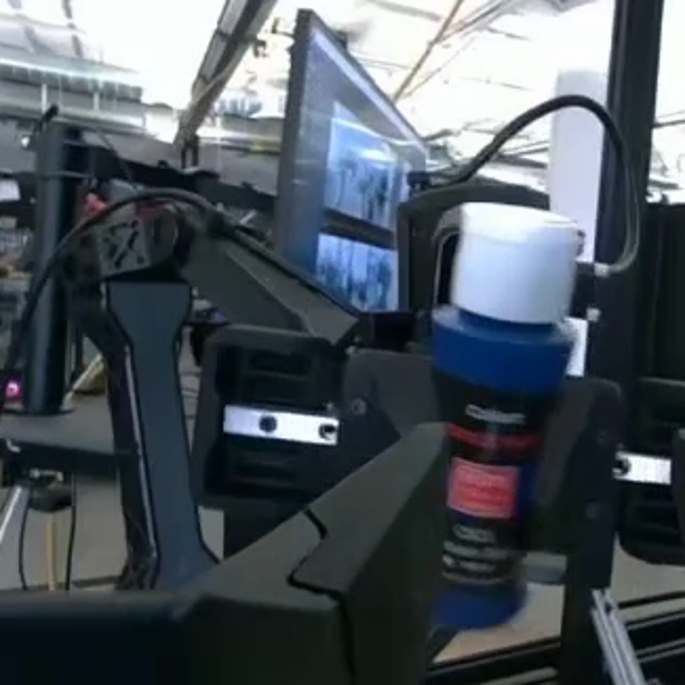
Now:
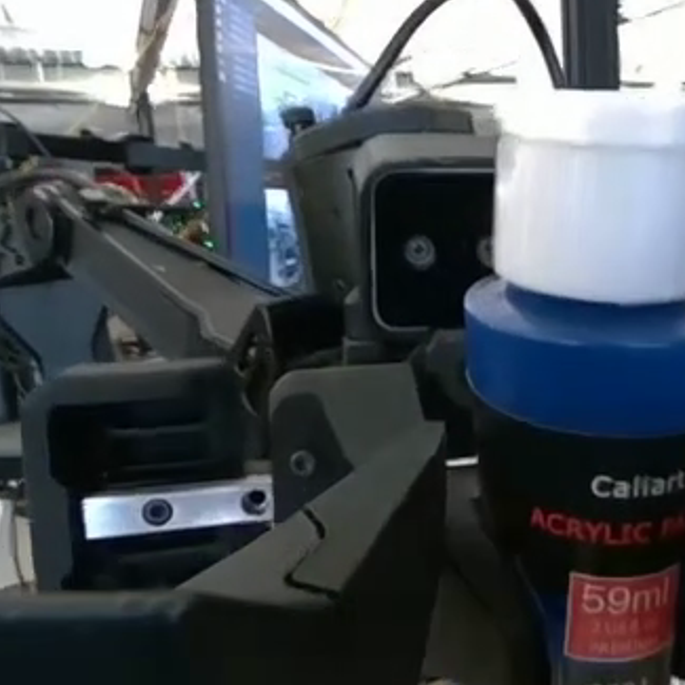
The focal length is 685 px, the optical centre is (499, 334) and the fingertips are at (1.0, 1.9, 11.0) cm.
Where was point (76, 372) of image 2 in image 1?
[237, 327]
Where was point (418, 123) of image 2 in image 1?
[516, 198]
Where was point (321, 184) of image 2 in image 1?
[429, 231]
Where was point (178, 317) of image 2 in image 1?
[279, 318]
